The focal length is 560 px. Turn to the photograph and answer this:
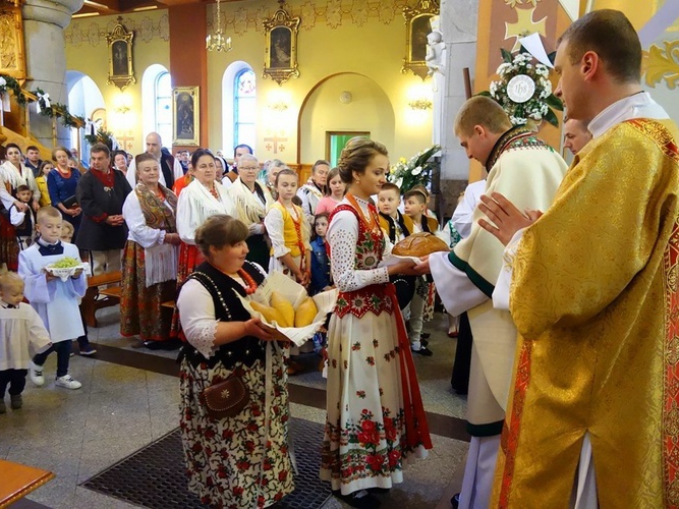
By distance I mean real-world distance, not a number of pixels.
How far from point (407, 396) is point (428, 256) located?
779mm

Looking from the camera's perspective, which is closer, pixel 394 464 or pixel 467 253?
pixel 467 253

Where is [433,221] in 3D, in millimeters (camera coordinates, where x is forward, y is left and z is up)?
(5737, -956, 338)

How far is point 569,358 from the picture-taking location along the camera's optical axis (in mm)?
1434

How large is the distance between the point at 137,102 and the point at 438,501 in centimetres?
1716

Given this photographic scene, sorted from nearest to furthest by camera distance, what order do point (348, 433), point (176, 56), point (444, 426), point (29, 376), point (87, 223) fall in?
point (348, 433)
point (444, 426)
point (29, 376)
point (87, 223)
point (176, 56)

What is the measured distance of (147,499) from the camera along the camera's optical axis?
9.11ft

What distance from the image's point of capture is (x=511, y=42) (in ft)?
19.9

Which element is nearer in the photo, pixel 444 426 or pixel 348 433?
pixel 348 433

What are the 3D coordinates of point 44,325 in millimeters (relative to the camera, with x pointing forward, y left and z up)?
(3940, 2080, -498)

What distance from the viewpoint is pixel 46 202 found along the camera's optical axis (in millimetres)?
8877

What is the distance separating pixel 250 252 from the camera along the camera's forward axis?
5.25m

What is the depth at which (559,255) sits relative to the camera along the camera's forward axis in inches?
52.4

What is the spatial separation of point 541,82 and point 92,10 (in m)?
15.8

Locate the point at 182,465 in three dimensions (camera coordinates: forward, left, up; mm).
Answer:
(3102, 868, -1170)

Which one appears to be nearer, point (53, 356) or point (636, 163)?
point (636, 163)

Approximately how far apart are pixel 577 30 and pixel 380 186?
1.26 m

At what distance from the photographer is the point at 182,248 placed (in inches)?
198

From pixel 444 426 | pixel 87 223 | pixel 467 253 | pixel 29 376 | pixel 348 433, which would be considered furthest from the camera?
pixel 87 223

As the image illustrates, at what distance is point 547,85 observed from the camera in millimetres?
5533

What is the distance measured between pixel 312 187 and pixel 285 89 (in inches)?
391

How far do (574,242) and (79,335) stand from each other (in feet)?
12.6

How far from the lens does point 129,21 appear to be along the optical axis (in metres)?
17.0
